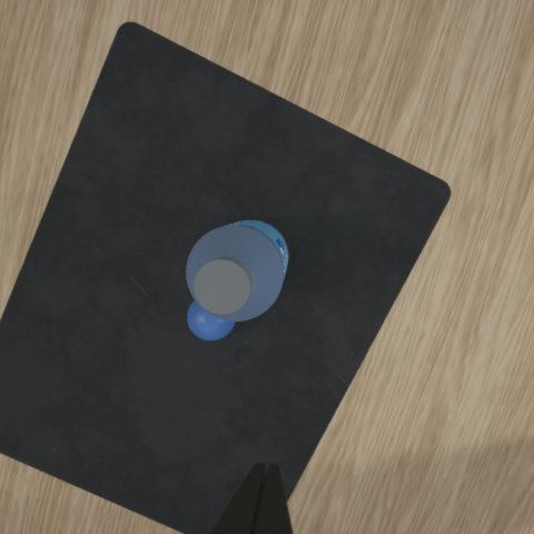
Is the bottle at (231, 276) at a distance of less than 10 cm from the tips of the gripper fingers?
no
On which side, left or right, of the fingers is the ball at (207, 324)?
left
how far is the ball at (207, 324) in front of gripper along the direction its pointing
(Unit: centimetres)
24.3 cm
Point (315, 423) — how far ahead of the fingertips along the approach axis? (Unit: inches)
11.3 in
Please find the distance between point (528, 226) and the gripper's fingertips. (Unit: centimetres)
35.0 cm
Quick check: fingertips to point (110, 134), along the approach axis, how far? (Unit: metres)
0.276 m
